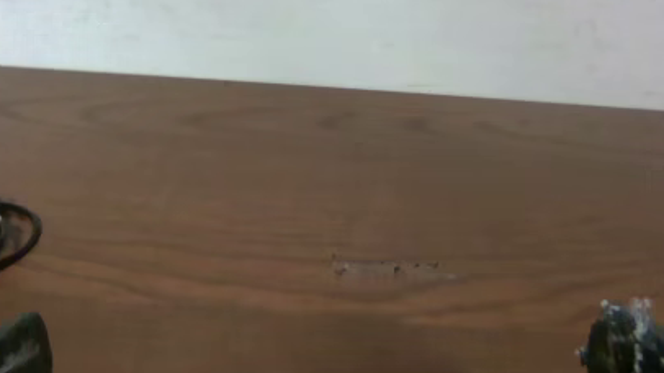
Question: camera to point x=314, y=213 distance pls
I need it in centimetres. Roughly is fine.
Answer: ~41 cm

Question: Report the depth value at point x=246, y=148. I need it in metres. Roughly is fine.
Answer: ~0.48 m

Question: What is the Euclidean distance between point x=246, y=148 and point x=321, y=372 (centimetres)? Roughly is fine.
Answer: ~25 cm

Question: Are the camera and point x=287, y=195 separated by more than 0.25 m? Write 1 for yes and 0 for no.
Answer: 1

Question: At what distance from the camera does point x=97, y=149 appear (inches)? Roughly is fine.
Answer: ~18 in

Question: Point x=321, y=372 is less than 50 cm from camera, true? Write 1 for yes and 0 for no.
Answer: 1

